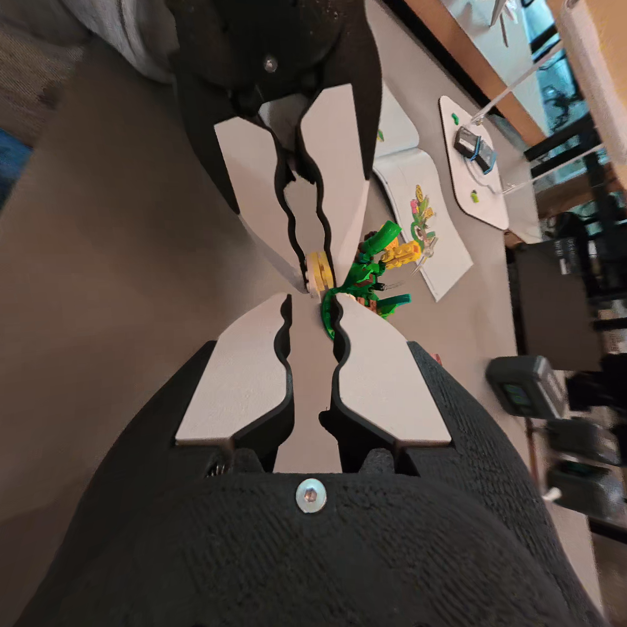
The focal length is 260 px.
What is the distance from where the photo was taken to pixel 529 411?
0.337 metres

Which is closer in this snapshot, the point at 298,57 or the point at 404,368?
the point at 404,368

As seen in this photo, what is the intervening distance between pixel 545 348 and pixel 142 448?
0.615 meters

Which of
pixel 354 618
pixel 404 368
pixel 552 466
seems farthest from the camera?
pixel 552 466

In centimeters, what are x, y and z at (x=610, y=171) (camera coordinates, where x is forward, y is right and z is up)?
(147.1, 166.1, 79.5)

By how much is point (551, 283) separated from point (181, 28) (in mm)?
639

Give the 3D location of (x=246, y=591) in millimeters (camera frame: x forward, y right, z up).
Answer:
(39, -10, -41)

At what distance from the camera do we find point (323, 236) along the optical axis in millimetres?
257

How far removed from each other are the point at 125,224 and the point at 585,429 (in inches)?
23.91

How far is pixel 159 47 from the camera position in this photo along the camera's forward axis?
17.4 centimetres

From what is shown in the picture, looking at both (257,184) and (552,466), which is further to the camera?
(552,466)

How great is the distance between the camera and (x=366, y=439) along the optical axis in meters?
0.068

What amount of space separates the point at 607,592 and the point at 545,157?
3198 mm

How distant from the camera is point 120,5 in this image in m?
0.156

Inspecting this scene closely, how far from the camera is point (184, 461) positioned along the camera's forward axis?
59mm

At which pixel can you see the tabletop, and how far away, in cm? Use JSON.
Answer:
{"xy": [102, 271], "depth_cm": 16.0}

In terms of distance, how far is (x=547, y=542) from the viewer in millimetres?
47

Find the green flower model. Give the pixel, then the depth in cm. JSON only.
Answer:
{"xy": [369, 275], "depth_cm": 23.4}

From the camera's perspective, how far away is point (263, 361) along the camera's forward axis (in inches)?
3.39
